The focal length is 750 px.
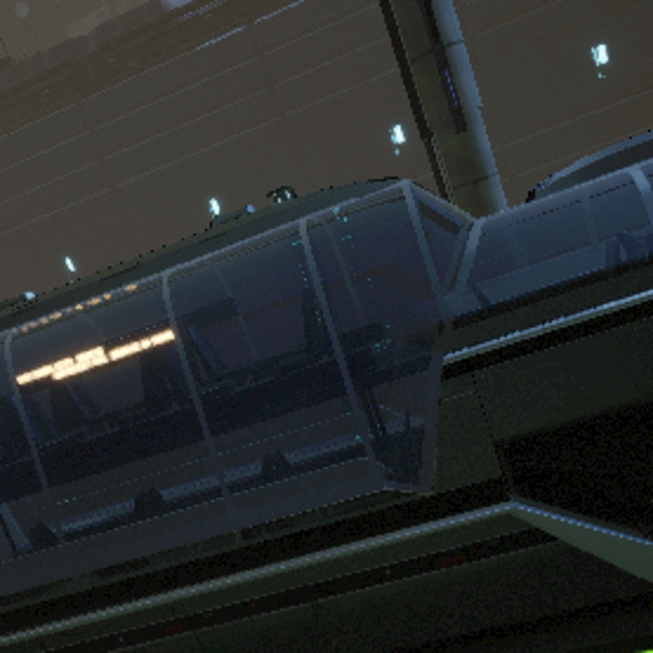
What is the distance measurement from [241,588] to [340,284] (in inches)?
704

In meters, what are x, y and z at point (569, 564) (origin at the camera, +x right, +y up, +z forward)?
(2.23, -2.23, 6.86)

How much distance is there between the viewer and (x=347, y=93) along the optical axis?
2395 centimetres

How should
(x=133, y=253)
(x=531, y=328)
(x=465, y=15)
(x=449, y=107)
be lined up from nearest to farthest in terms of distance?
1. (x=531, y=328)
2. (x=449, y=107)
3. (x=465, y=15)
4. (x=133, y=253)

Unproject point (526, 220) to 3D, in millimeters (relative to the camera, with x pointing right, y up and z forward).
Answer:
(6008, 3039, 23884)

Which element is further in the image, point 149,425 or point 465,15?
point 465,15

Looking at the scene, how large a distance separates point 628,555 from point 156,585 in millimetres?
4507

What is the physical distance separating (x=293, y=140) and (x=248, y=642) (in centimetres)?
1918

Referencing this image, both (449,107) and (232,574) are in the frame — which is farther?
(449,107)

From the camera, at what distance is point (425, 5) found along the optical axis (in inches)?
404

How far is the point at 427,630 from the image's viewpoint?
716 centimetres

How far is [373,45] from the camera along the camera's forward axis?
2372 centimetres

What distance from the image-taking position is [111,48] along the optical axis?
25278 mm

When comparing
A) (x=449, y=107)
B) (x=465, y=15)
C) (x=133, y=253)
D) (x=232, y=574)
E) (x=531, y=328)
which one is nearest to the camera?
(x=531, y=328)

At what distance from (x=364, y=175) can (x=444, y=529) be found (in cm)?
1871

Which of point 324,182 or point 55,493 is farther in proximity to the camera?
point 55,493

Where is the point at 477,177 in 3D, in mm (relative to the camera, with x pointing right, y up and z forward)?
(2091, 2008, 11137)

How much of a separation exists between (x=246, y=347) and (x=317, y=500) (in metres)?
18.6

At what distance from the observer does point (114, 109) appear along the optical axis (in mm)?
24878

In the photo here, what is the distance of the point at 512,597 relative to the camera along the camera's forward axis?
23.0 ft

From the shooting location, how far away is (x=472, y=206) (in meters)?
11.2

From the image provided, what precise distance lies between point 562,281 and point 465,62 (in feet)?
12.4

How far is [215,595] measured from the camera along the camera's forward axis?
729cm
